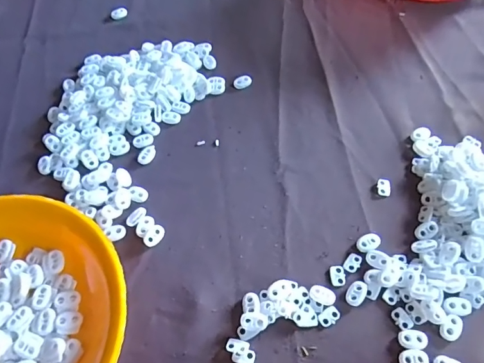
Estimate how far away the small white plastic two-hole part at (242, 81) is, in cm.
51.1
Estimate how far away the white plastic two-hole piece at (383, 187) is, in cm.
42.3
